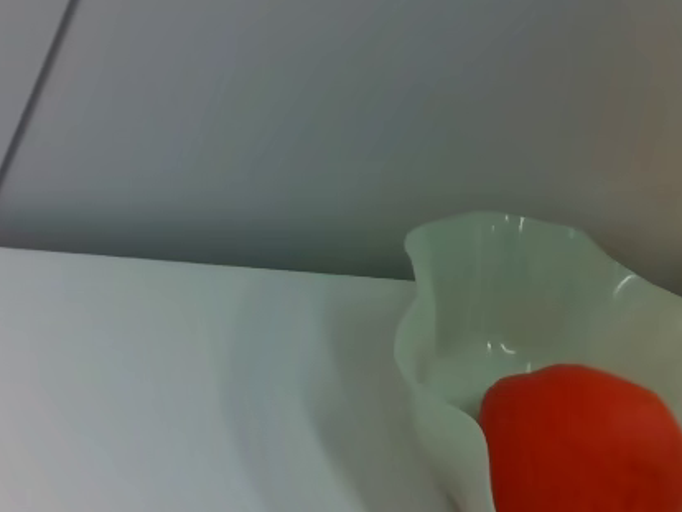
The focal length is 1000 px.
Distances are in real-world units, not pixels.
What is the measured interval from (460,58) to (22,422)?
9.07 inches

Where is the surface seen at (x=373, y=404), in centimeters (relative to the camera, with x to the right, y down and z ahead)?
(1.3, 6.0, 40.7)

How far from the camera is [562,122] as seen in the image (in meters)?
0.494

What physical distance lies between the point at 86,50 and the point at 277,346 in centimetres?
13.7

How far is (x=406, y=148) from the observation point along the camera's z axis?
0.453 meters

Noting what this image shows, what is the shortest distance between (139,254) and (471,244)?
0.144 metres

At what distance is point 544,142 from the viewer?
19.64 inches

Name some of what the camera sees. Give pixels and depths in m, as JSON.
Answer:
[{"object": "bowl", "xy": [457, 270], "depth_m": 0.434}]

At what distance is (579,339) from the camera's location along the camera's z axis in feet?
1.593

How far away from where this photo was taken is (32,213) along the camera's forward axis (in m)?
0.383

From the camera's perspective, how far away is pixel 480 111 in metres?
0.458

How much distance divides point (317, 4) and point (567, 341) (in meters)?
0.213

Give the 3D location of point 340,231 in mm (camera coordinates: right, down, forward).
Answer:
(0, -12, 477)

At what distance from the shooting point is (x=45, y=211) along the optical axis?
1.266 feet

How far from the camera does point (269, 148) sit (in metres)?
0.414

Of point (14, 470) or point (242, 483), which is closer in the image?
point (14, 470)

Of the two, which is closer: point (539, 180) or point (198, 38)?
point (198, 38)
